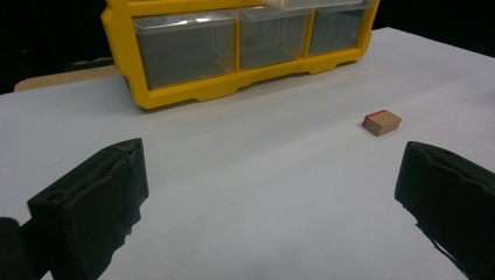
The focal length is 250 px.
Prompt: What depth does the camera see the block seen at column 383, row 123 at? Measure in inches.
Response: I'd say 11.2 in.

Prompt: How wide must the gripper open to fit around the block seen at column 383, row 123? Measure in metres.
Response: 0.037 m or so.

